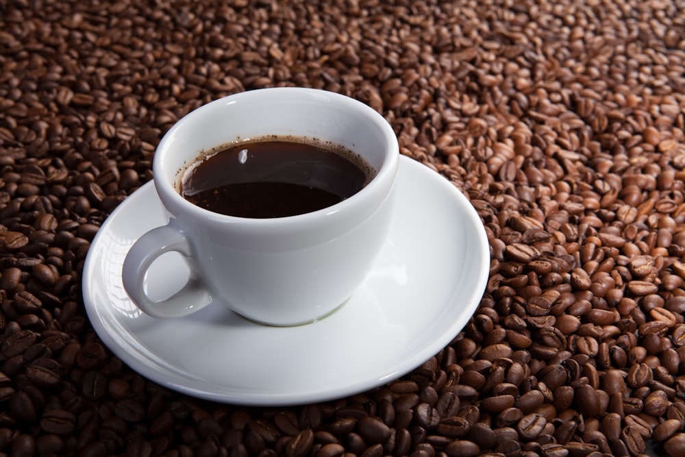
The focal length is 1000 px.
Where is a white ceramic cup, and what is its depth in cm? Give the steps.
Pixel: (268, 246)
Edge pixels: (141, 307), (390, 127)
Apparent size = √((390 − 141)² + (307 − 127)²) = 307 px
True size ≈ 10.7 cm
Distance = focal length × true size / apparent size = 1000 × 10.7 / 307 = 34.9 cm
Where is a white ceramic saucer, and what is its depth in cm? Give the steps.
Pixel: (313, 351)
Edge pixels: (99, 335), (486, 280)
Apparent size = √((486 − 99)² + (335 − 280)²) = 391 px
True size ≈ 14.1 cm
Distance = focal length × true size / apparent size = 1000 × 14.1 / 391 = 36.1 cm
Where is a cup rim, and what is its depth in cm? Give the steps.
Pixel: (296, 218)
Edge pixels: (154, 173), (399, 151)
Apparent size = √((399 − 154)² + (173 − 151)²) = 246 px
True size ≈ 8.3 cm
Distance = focal length × true size / apparent size = 1000 × 8.3 / 246 = 33.7 cm
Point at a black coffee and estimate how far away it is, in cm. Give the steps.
Pixel: (274, 178)
Edge pixels: (181, 185), (371, 171)
Apparent size = √((371 − 181)² + (185 − 171)²) = 191 px
True size ≈ 7.1 cm
Distance = focal length × true size / apparent size = 1000 × 7.1 / 191 = 37.2 cm
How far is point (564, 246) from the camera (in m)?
0.44
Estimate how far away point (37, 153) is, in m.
0.49
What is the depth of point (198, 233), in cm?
33.0
